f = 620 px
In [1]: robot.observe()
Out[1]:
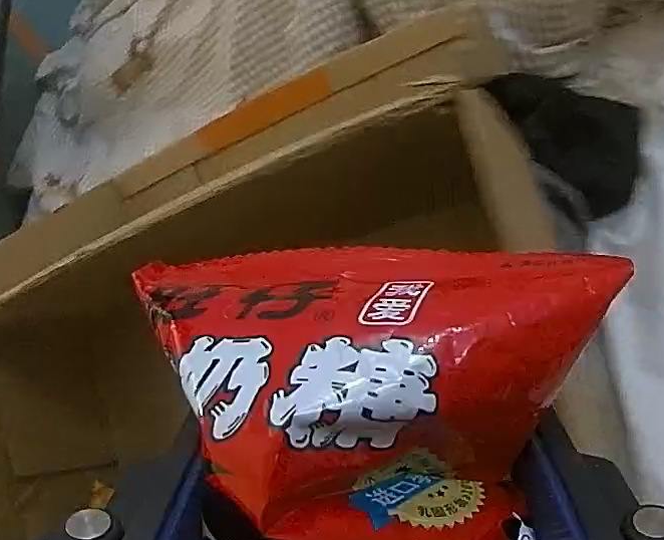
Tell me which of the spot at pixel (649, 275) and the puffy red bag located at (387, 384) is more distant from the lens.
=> The spot at pixel (649, 275)
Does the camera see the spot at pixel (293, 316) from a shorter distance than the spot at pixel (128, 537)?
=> No
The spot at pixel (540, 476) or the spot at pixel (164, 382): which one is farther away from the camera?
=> The spot at pixel (164, 382)
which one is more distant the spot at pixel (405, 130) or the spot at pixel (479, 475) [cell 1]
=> The spot at pixel (405, 130)
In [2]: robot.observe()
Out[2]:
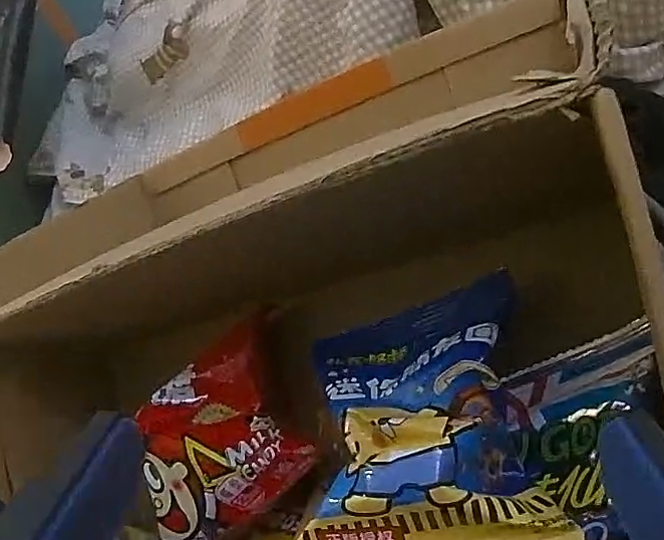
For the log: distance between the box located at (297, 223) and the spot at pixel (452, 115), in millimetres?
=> 59 mm
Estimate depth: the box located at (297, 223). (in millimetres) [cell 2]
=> 177 mm
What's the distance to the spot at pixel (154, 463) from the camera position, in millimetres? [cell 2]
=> 226 mm
